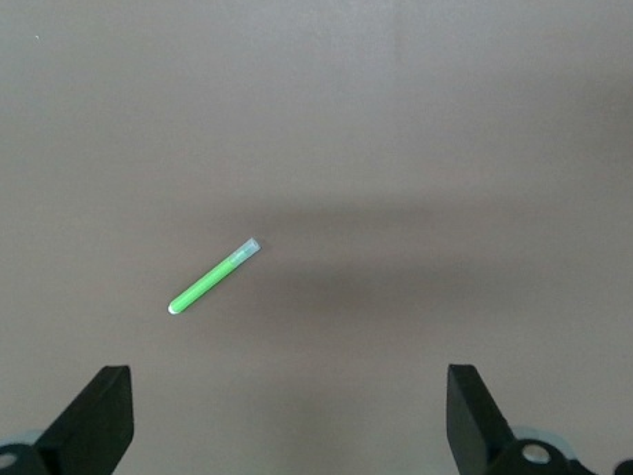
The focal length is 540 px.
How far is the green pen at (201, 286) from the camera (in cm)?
65.6
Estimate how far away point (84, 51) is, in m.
0.580
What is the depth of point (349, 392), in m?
0.634
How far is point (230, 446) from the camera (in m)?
0.660
